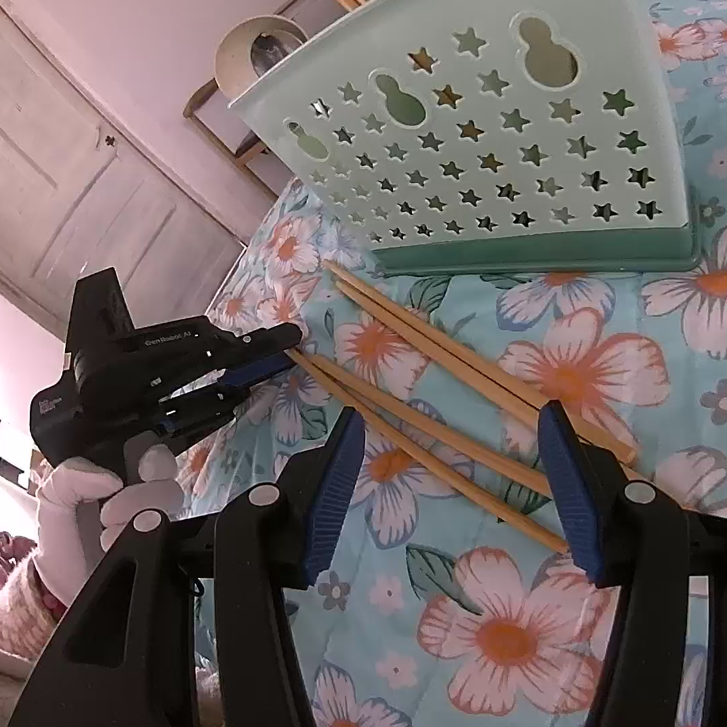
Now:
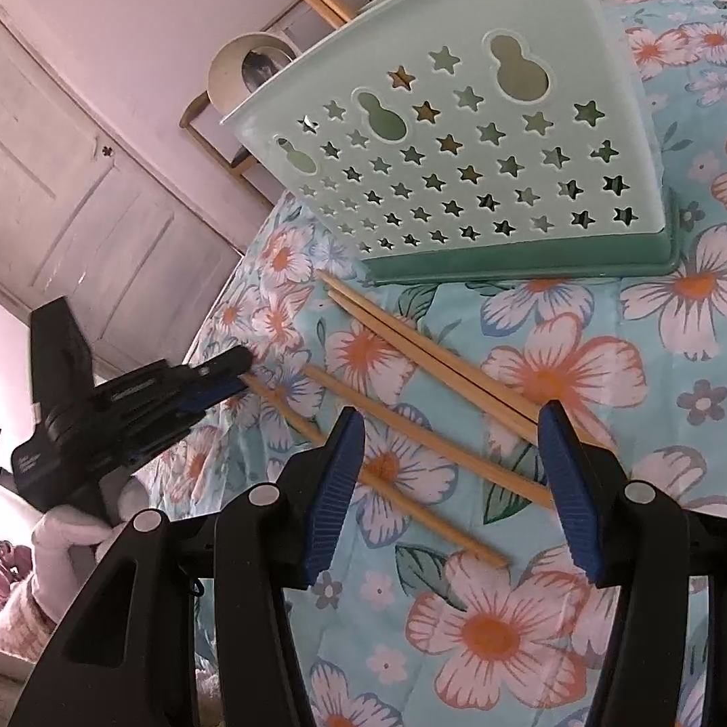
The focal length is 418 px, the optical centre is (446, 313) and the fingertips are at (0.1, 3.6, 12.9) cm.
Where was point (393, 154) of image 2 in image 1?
[410, 140]
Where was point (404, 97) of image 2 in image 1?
[425, 80]
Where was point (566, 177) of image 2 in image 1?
[590, 168]
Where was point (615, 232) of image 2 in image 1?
[637, 225]
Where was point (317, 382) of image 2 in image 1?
[328, 374]
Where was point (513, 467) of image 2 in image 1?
[533, 464]
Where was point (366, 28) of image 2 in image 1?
[386, 7]
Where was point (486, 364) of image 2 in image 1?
[503, 359]
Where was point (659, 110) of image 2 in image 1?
[678, 103]
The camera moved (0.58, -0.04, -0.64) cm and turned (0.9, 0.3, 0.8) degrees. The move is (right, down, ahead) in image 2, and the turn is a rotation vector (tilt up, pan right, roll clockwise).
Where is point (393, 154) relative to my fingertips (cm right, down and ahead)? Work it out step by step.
Match in image 1: (410, 140)
Lens distortion: small
Without the rotation = (410, 140) rotated by (-0.9, -0.3, -0.8) degrees = (406, 148)
Disparity in x = 406 - 393 = 13 px
Pixels from centre = 406 - 446 = -40 px
Depth = (focal length · move right - pixels from centre · move ahead) / disparity = (418 · 0.58 - (-40) · (-0.64)) / 13 = (242.44 - 25.6) / 13 = 216.84 / 13 = 16.7 cm
Right of the camera ≈ -2.3 cm
Down from the camera ≈ -6.7 cm
From the fingertips = (right, down, depth) - fingertips = (-2.3, -6.7, 16.7) - (0.1, 3.6, 12.9) = (-2.4, -10.3, 3.8) cm
Would the fingertips close on that exact spot? no
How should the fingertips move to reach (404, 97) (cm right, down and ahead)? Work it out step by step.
Match in image 1: (425, 80)
Lens distortion: large, but it has little effect on this depth
Without the rotation = (425, 80) rotated by (-0.9, -0.3, -0.8) degrees = (420, 89)
Disparity in x = 420 - 404 = 16 px
Pixels from centre = 420 - 446 = -26 px
Depth = (focal length · move right - pixels from centre · move ahead) / disparity = (418 · 0.58 - (-26) · (-0.64)) / 16 = (242.44 - 16.64) / 16 = 225.8 / 16 = 14.1 cm
Right of the camera ≈ -1.6 cm
Down from the camera ≈ -8.1 cm
From the fingertips = (right, down, depth) - fingertips = (-1.6, -8.1, 14.1) - (0.1, 3.6, 12.9) = (-1.7, -11.7, 1.2) cm
Would the fingertips close on that exact spot? no
